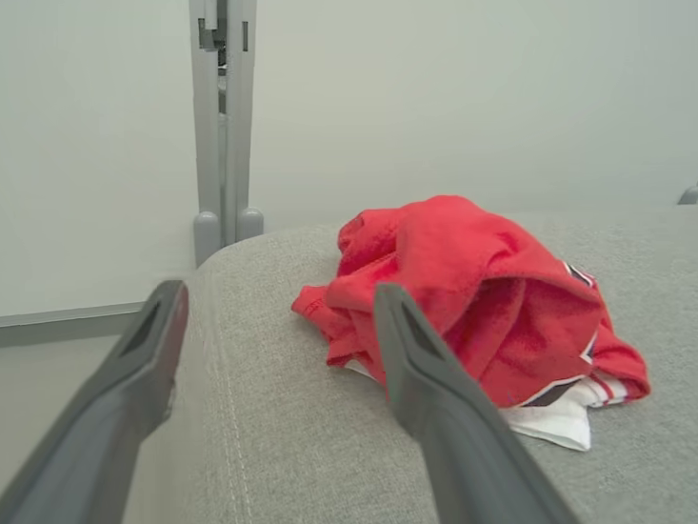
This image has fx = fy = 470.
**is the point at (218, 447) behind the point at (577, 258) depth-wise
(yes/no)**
No.

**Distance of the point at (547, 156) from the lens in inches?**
Approx. 32.6 inches.

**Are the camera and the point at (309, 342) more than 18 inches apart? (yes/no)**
No.

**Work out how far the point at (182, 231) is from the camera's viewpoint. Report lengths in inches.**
Approx. 26.0 inches.

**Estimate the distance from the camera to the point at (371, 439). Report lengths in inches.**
Approx. 9.6 inches.

